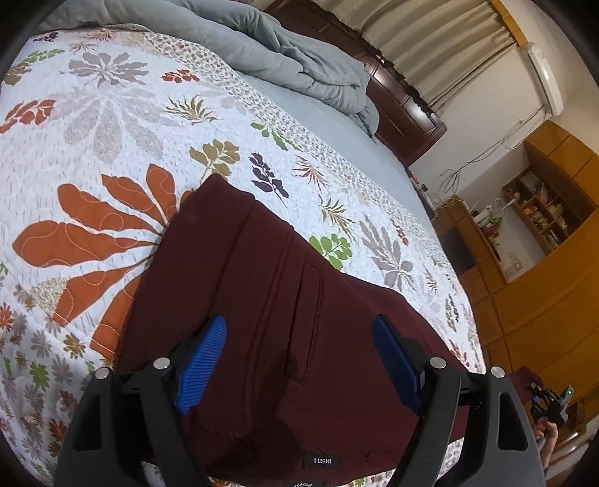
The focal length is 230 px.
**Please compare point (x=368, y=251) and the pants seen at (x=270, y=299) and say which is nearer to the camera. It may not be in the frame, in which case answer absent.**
pants seen at (x=270, y=299)

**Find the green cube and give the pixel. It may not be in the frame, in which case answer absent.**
absent

